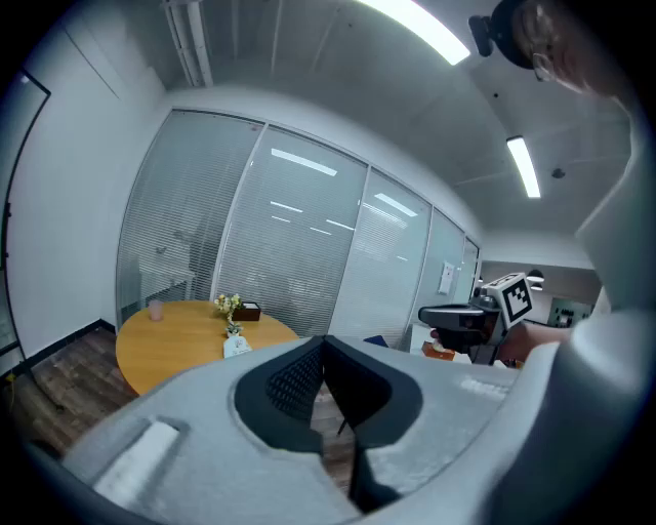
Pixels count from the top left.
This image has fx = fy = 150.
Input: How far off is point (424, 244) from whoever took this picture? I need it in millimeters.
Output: 2020 millimeters from the camera.
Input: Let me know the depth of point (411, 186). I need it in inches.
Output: 72.4 inches or so.
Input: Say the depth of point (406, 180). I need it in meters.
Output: It's about 1.814 meters away.
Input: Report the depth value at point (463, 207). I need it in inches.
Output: Looks like 96.6 inches.
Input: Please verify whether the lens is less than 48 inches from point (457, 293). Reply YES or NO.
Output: NO
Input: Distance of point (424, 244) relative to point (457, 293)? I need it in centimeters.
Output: I'd say 160.6 centimeters.
